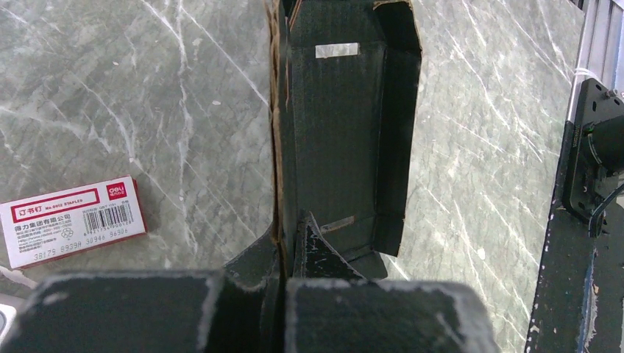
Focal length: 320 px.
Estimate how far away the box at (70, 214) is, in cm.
19.3
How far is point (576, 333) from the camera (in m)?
0.313
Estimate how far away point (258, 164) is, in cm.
24.9
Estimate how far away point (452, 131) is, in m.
0.324
